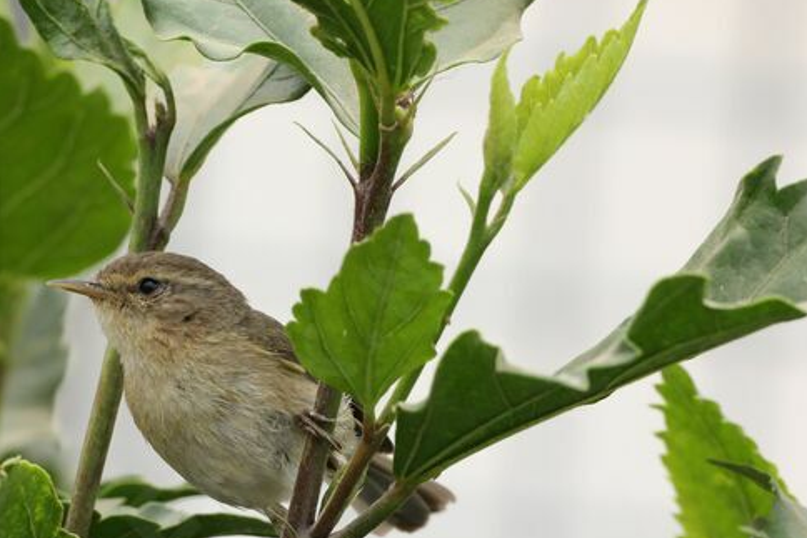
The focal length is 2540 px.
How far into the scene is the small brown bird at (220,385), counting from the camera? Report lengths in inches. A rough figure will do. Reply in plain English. The distance from the camera to the small brown bird at (220,385) is 22 in.
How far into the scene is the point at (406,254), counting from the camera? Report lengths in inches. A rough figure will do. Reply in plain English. The distance from the camera to the point at (406,254) is 14 in.
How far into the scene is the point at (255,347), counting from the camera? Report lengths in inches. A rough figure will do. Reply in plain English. The distance from the camera to the point at (255,347) is 23 in.
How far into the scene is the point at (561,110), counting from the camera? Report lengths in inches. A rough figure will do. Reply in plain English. The distance from the camera to the point at (561,110) is 15 in.
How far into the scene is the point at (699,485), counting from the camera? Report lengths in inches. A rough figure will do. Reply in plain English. The distance from the camera to the point at (699,485) is 17 in.
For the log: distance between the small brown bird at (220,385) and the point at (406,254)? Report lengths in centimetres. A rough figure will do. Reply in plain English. The segment joining the small brown bird at (220,385) and the point at (406,254) has a length of 21 cm.
